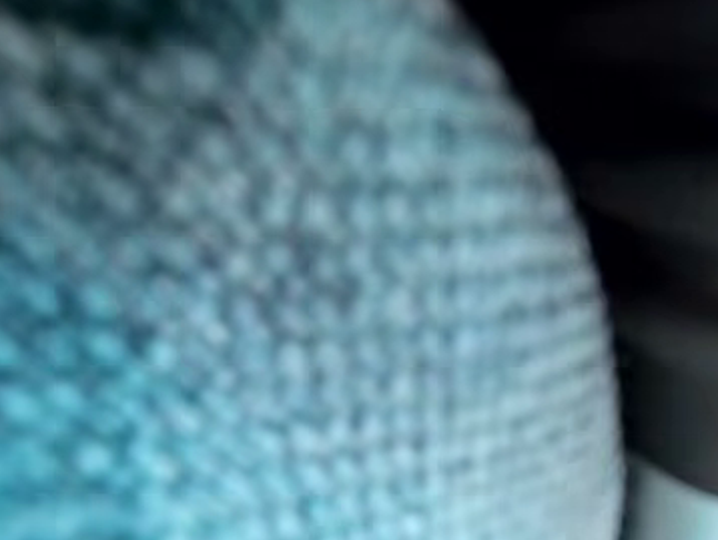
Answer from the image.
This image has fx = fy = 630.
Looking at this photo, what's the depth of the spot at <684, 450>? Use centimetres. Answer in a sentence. Seen from the camera, the spot at <684, 450> lies at a depth of 5.6 cm.
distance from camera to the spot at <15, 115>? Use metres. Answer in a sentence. The spot at <15, 115> is at a depth of 0.042 m.
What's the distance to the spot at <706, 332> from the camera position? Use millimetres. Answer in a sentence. The spot at <706, 332> is at a depth of 48 mm.
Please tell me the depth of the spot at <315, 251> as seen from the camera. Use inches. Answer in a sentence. Seen from the camera, the spot at <315, 251> lies at a depth of 1.8 in.
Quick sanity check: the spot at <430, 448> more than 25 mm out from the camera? Yes
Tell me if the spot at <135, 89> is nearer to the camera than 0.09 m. Yes
